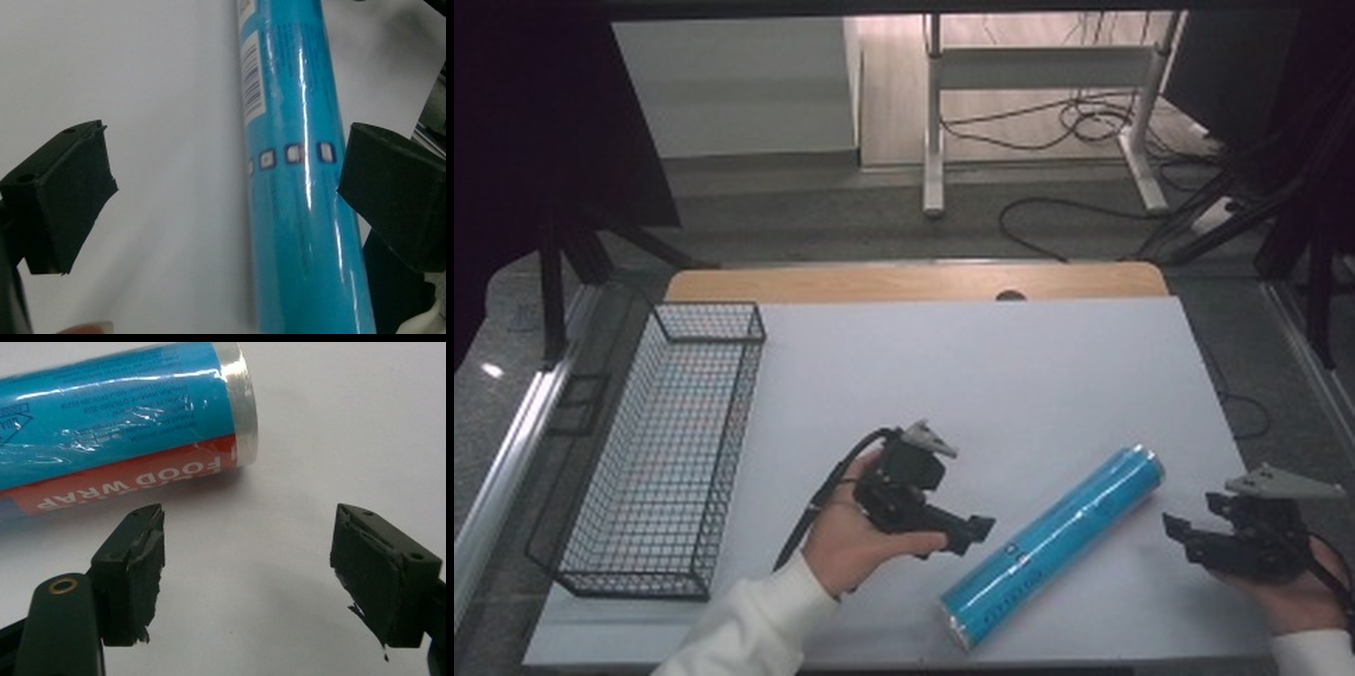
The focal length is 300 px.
Which sits in front relative to the camera, the spot at column 388, row 83 or the spot at column 254, row 188?
Answer:
The spot at column 254, row 188
Give the depth of the roll near column 303, row 209 relative to the camera. Answer in centimeters.
Answer:
16.3cm
Distance of the spot at column 31, row 135 relative to the roll near column 303, row 209 (centimeters)?
Answer:
16.3cm
What depth does the camera see the spot at column 229, row 295 at (centimeters)?
Answer:
18.5cm
How far apart are the spot at column 388, row 83 and the spot at column 254, row 188 in real space, point to point (centimeters)?
Answer:
19.9cm
